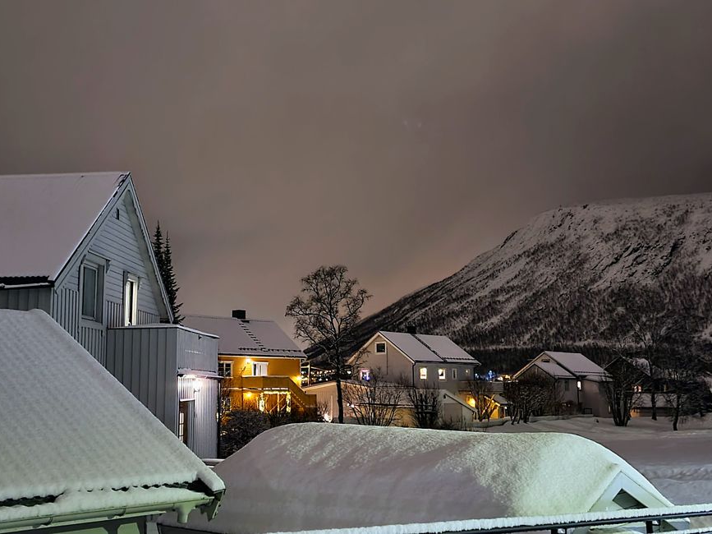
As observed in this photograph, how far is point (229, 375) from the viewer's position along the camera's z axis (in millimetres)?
51685

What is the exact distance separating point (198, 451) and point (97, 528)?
44.4ft

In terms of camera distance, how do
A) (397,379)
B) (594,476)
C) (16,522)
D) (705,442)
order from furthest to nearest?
(397,379)
(705,442)
(594,476)
(16,522)

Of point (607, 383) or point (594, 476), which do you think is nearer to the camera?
point (594, 476)

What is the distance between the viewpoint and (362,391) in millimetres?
51191

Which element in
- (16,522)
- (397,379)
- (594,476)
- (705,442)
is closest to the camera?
(16,522)

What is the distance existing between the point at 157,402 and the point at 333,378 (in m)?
50.5

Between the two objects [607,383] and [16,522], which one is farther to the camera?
[607,383]

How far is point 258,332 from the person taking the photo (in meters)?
58.5

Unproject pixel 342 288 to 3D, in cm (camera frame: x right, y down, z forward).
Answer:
(-100, 149, 5323)

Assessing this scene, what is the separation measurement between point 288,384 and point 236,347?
7.12 metres

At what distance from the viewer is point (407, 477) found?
1022 cm

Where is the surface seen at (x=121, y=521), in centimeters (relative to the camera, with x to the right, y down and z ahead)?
(-227, 246, 737)

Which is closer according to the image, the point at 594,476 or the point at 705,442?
the point at 594,476

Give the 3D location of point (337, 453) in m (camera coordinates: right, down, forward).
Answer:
(-0.29, 2.75, 11.48)

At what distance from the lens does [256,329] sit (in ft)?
194

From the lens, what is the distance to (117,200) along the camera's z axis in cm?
1936

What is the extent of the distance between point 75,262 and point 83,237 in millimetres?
594

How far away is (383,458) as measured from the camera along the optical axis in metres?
11.0

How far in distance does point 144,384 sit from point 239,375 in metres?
35.3

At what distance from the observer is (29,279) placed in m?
16.0

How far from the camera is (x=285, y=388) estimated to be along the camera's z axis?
48.3 m

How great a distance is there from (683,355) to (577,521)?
70176 millimetres
